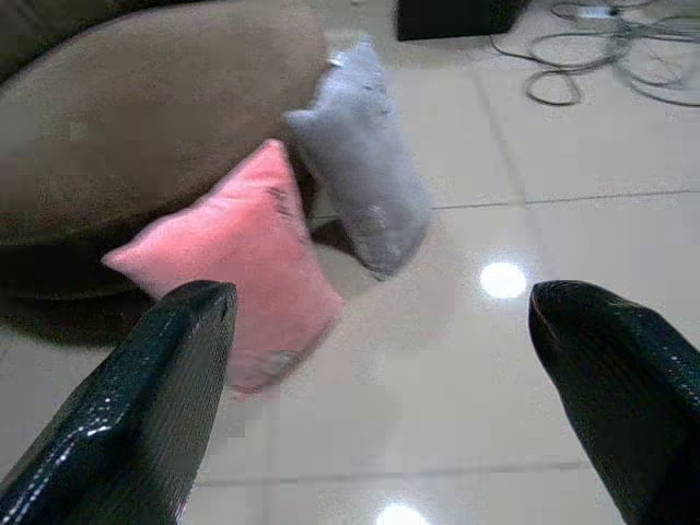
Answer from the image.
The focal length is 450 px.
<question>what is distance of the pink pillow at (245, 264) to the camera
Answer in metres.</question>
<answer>Depth: 0.627 metres.</answer>
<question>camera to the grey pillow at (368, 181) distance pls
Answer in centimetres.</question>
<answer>80.8 centimetres.</answer>
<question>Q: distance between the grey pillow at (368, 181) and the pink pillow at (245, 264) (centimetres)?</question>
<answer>Estimated: 29.6 centimetres.</answer>
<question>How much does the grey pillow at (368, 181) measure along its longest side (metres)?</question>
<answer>Best guess, 0.404 metres.</answer>
